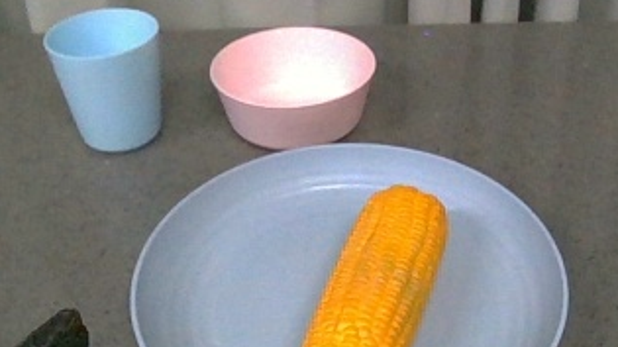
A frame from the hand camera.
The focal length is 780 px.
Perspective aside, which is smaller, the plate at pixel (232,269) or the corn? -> corn
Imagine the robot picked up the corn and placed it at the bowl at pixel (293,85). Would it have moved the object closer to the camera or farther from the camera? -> farther
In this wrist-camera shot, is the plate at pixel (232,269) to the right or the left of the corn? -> left
